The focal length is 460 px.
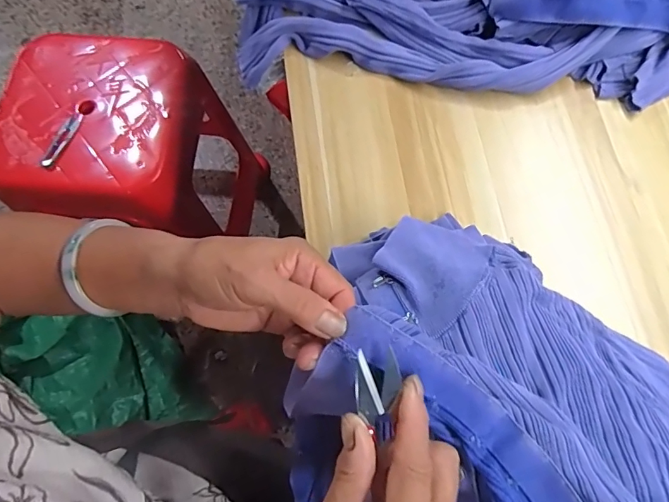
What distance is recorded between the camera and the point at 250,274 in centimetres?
26.3

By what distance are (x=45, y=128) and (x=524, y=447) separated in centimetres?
80.0

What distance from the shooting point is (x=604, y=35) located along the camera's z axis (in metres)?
0.481

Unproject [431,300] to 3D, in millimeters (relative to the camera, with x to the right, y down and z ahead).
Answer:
(75, 38, 359)

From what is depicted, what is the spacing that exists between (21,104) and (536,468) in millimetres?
863

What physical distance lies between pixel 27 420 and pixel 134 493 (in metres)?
0.092

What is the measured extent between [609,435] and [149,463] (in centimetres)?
38.2

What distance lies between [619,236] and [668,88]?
0.184 meters

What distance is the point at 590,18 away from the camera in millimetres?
474

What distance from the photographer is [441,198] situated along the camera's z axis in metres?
0.473

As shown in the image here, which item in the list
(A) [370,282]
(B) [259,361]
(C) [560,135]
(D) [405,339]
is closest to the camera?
(D) [405,339]

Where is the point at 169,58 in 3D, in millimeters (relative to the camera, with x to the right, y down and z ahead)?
(-284, -332, 799)

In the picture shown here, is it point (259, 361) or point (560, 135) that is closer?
point (560, 135)

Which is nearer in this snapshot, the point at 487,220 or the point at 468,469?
the point at 468,469

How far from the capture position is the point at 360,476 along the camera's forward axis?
0.248 metres

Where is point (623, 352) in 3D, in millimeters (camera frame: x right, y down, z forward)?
(217, 76, 349)

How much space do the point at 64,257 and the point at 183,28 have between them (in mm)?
1271

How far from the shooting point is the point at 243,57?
54.8 cm

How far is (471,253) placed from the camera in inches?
14.80

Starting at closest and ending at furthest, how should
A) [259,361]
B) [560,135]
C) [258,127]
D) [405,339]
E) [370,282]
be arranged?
[405,339], [370,282], [560,135], [259,361], [258,127]

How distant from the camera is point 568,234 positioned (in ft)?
1.500

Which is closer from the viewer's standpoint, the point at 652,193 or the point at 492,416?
the point at 492,416

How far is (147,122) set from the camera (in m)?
0.763
